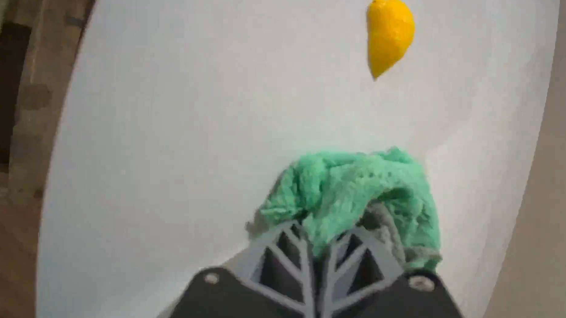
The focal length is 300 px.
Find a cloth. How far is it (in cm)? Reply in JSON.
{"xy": [351, 192], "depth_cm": 9.8}
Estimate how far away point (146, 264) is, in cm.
8.1
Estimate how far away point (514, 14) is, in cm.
32.0
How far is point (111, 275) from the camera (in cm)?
7.5
